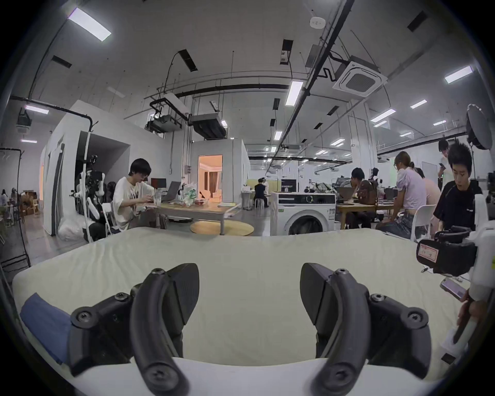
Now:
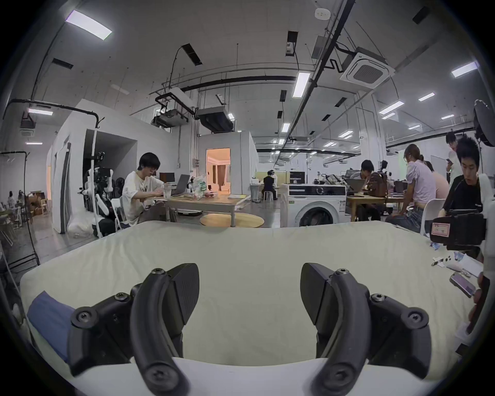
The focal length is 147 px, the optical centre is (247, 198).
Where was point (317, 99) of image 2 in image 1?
[310, 107]
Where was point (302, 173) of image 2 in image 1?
[294, 181]
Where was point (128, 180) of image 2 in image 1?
[118, 185]
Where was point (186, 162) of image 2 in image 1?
[177, 168]
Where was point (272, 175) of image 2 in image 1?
[263, 182]
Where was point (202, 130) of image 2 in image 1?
[195, 136]
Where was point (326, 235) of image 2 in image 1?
[316, 242]
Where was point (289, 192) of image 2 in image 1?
[279, 201]
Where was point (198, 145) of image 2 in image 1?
[191, 151]
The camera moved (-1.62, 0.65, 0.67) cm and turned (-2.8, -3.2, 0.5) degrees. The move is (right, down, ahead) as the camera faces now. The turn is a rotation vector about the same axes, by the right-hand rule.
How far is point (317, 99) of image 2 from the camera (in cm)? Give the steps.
In image 1: (310, 107)
Lens distortion: too large to triangulate
Depth by eye ≈ 566.6 cm
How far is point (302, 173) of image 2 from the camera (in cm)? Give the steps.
In image 1: (294, 181)
Lens distortion: small
Without the rotation = (294, 181) rotated by (2.8, 3.2, -0.5) degrees = (303, 173)
Parallax in x = 303 - 302 = 1 px, too small to triangulate
Depth by eye ≈ 723.3 cm
